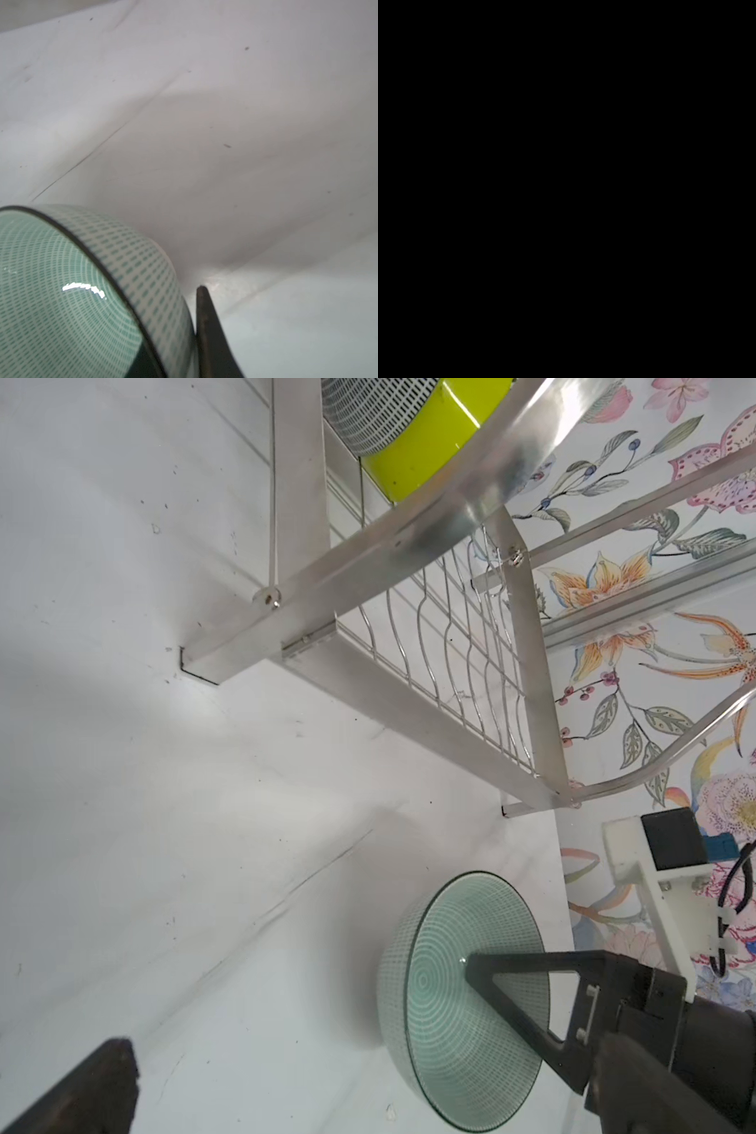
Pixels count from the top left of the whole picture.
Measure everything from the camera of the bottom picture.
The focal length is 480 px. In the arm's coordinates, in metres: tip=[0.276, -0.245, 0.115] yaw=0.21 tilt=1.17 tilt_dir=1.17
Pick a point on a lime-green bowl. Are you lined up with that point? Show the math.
Lime-green bowl: at (431, 444)
Spot straight below the gripper: (91, 1050)
Error right in the picture ~ 0.087 m
Error up in the picture ~ 0.292 m
Picture right, in the arm's axes = (cos(yaw), sin(yaw)) = (cos(0.21), sin(0.21)) = (0.978, 0.208)
Picture up, in the arm's axes = (-sin(yaw), cos(yaw)) = (-0.208, 0.978)
Move = error right * picture right + error up * picture up = 0.087 * (0.978, 0.208) + 0.292 * (-0.208, 0.978) = (0.024, 0.304) m
New position = tip + move = (0.276, -0.245) + (0.024, 0.304) = (0.300, 0.059) m
Distance to move = sqrt(0.024**2 + 0.304**2) = 0.305 m
Lined up (within 0.02 m)? 0.305 >= 0.02, so no
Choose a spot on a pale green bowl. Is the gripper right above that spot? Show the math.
Pale green bowl: at (462, 1001)
Spot straight below the gripper: (91, 1050)
Error right in the picture ~ 0.196 m
Error up in the picture ~ 0.013 m
Picture right, in the arm's axes = (cos(yaw), sin(yaw)) = (cos(0.21), sin(0.21)) = (0.978, 0.208)
Picture up, in the arm's axes = (-sin(yaw), cos(yaw)) = (-0.208, 0.978)
Move = error right * picture right + error up * picture up = 0.196 * (0.978, 0.208) + 0.013 * (-0.208, 0.978) = (0.189, 0.053) m
New position = tip + move = (0.276, -0.245) + (0.189, 0.053) = (0.465, -0.192) m
Distance to move = sqrt(0.189**2 + 0.053**2) = 0.196 m
Lined up (within 0.02 m)? 0.196 >= 0.02, so no
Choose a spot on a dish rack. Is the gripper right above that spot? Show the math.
Dish rack: at (359, 571)
Spot straight below the gripper: (91, 1050)
Error right in the picture ~ 0.012 m
Error up in the picture ~ 0.137 m
Picture right, in the arm's axes = (cos(yaw), sin(yaw)) = (cos(0.21), sin(0.21)) = (0.978, 0.208)
Picture up, in the arm's axes = (-sin(yaw), cos(yaw)) = (-0.208, 0.978)
Move = error right * picture right + error up * picture up = 0.012 * (0.978, 0.208) + 0.137 * (-0.208, 0.978) = (-0.017, 0.136) m
New position = tip + move = (0.276, -0.245) + (-0.017, 0.136) = (0.259, -0.109) m
Distance to move = sqrt((-0.017)**2 + 0.136**2) = 0.137 m
Lined up (within 0.02 m)? 0.137 >= 0.02, so no
